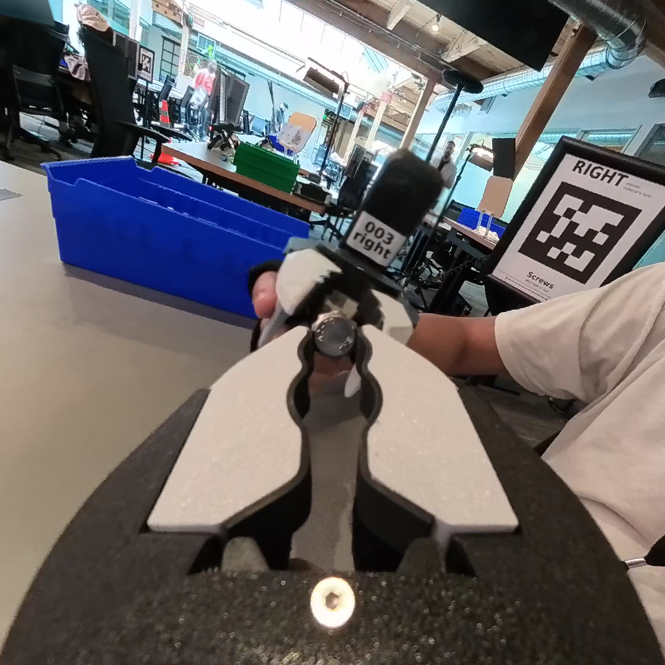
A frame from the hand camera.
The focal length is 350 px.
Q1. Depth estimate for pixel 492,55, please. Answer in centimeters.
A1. 505.0

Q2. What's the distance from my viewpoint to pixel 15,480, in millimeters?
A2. 195

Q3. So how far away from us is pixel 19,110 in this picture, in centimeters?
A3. 290.1

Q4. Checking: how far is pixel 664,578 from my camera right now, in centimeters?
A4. 28.1

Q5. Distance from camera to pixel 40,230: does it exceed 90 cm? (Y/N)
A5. N.

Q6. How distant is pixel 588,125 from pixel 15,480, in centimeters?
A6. 571.4

